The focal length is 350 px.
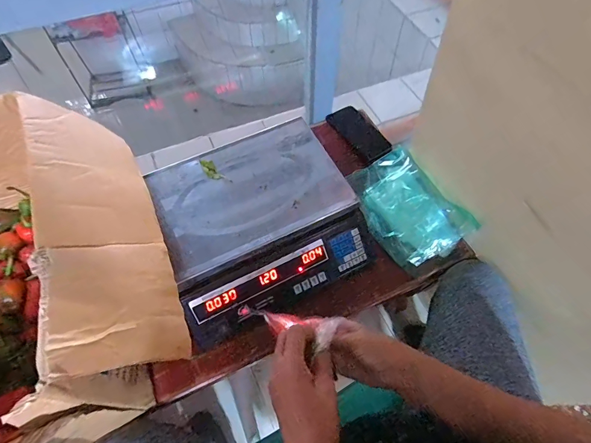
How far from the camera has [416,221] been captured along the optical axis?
0.653 m

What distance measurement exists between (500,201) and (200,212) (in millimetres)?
484

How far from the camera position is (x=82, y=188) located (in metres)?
0.479

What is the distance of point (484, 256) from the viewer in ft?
2.005

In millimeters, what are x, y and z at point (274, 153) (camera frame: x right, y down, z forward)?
(-38, -125, 638)

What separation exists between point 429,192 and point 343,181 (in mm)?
203

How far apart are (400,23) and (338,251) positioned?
5.152 feet

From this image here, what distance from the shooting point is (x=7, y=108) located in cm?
53.9

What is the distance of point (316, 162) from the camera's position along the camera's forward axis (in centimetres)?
62.0

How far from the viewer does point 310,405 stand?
0.338m

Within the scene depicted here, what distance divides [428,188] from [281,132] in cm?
31.4

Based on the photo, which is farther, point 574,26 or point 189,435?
point 189,435

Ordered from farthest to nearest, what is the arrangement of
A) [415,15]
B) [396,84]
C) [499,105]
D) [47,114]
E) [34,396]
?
[415,15], [396,84], [47,114], [499,105], [34,396]

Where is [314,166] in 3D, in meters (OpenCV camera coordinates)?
(0.035, -0.098, 0.616)

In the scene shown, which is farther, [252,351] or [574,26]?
[252,351]

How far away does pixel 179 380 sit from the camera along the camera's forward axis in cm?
55.6

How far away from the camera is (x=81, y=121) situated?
565mm

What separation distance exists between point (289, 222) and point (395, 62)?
5.318 ft

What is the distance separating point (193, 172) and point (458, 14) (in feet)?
1.566

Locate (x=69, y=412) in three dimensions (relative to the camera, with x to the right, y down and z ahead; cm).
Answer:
(-23.4, 19.9, 37.1)

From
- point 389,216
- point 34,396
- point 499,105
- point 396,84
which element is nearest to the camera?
point 34,396

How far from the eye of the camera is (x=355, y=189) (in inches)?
28.97
